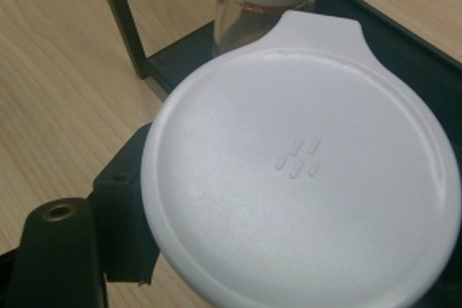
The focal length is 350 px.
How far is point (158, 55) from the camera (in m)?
0.323
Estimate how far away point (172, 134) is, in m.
0.078
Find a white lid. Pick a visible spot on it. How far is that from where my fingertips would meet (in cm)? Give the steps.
Where the fingertips would meet: at (278, 138), depth: about 11.2 cm
White lid: at (301, 181), depth: about 7.2 cm
Forward = object depth - fingertip depth = 7.2 - 11.2 = -4.0 cm
Right of the fingertips: about 0.2 cm
Down from the fingertips: about 0.6 cm
Total distance = sqrt(forward^2 + right^2 + down^2) = sqrt((-4.0)^2 + 0.2^2 + 0.6^2) = 4.0 cm
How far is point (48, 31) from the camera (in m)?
0.360
